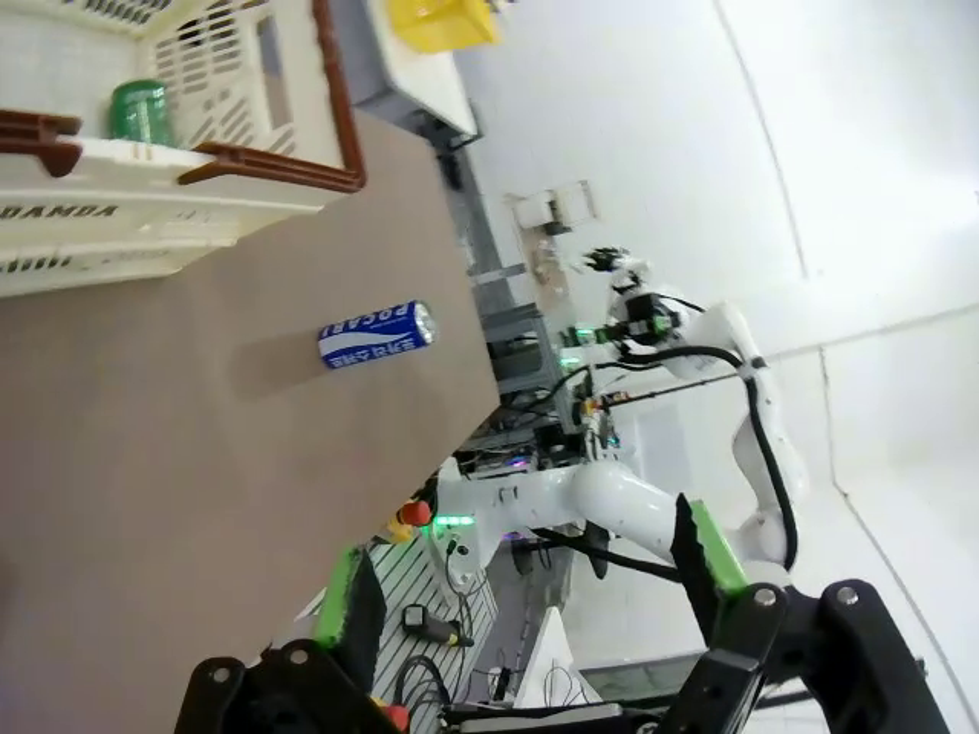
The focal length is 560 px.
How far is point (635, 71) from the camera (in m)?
3.277
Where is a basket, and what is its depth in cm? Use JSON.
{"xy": [109, 213], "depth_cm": 22.3}
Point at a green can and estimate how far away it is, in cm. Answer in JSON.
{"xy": [141, 112], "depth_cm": 34.2}
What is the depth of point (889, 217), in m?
2.876
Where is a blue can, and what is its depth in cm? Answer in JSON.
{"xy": [378, 337], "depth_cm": 58.9}
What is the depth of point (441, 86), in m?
1.308
